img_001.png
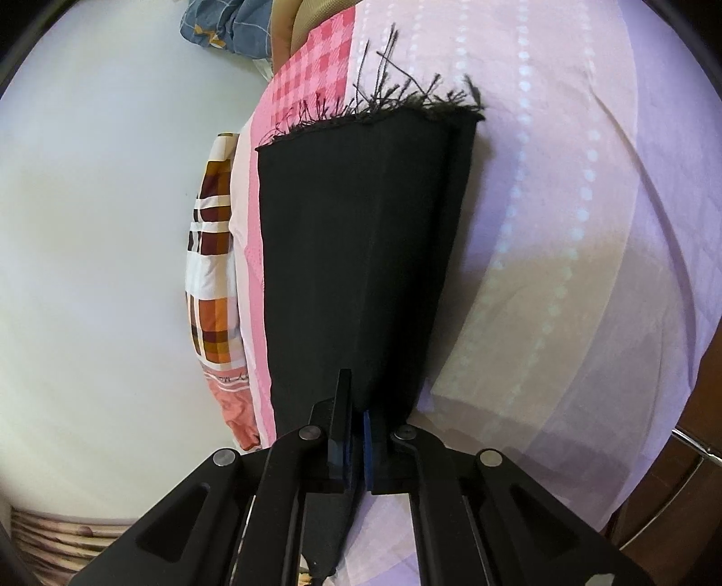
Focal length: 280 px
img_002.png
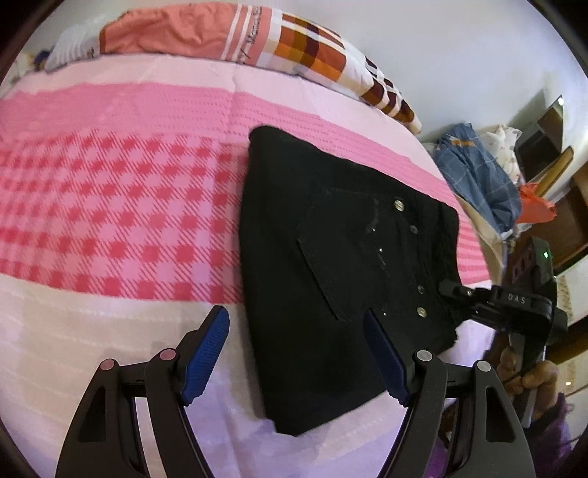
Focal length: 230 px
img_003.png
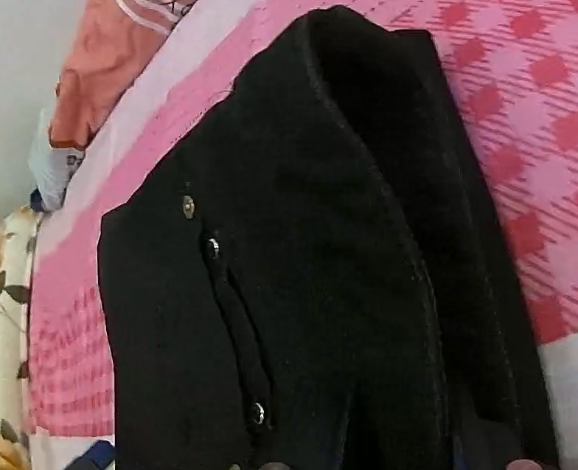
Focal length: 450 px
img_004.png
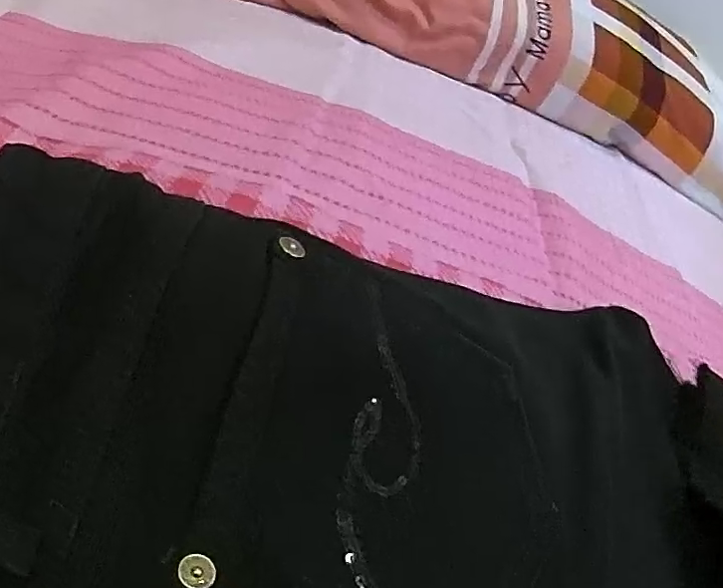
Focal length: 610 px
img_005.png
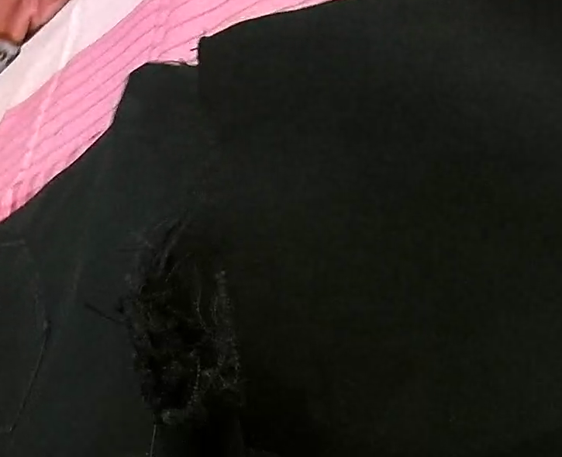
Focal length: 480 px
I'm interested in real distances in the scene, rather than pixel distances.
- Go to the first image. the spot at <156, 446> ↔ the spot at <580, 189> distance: 128 cm
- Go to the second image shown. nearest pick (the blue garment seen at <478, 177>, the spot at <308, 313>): the spot at <308, 313>
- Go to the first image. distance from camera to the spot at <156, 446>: 78 cm
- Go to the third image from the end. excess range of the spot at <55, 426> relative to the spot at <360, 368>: 37 cm
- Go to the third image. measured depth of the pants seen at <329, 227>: 12 cm
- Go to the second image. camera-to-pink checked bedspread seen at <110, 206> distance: 13 cm
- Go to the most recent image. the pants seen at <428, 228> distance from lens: 12 cm
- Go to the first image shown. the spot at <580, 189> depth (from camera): 4 cm
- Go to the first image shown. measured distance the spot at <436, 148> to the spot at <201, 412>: 105 cm
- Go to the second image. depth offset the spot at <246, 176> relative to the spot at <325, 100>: -20 cm
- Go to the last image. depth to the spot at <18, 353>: 20 cm
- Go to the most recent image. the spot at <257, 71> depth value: 16 cm
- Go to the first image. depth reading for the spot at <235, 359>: 62 cm
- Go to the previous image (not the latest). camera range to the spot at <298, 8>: 49 cm
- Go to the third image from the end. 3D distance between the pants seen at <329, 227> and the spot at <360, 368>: 4 cm
